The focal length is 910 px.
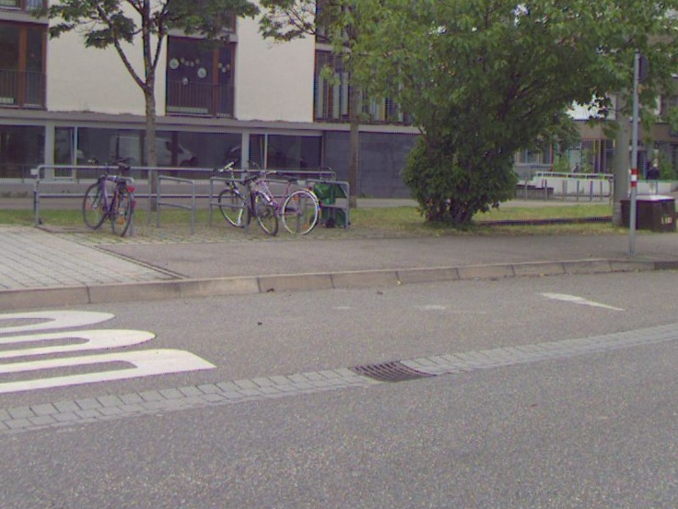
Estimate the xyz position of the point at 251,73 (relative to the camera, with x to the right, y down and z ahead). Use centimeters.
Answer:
(-286, -574, 2960)

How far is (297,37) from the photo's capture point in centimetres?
3055

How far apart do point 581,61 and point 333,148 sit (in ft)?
55.0

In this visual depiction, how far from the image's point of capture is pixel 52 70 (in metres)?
25.2

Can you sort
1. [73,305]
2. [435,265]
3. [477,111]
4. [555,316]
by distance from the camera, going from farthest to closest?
[477,111] → [435,265] → [555,316] → [73,305]

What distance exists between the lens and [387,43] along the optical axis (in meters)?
15.5

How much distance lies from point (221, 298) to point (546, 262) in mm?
5449

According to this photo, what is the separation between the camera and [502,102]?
16608 millimetres

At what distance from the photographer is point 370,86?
587 inches

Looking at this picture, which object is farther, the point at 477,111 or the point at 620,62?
the point at 477,111

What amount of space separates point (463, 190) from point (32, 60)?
16.1m

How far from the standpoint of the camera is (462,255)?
479 inches

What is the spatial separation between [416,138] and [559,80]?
9.43 ft

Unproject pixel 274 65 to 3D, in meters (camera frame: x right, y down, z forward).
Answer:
(-2.15, -6.10, 30.15)

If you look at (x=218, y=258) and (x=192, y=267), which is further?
(x=218, y=258)

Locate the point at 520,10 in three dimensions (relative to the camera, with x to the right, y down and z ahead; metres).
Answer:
(2.84, -3.72, 14.61)

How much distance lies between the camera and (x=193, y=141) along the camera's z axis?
184 feet

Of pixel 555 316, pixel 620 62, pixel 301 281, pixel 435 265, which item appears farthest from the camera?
pixel 620 62

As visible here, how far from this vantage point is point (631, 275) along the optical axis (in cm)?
1263

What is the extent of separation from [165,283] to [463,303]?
3.09 metres

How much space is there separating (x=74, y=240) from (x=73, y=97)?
15580mm

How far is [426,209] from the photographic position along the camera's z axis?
17.2m

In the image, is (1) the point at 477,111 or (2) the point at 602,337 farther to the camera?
(1) the point at 477,111
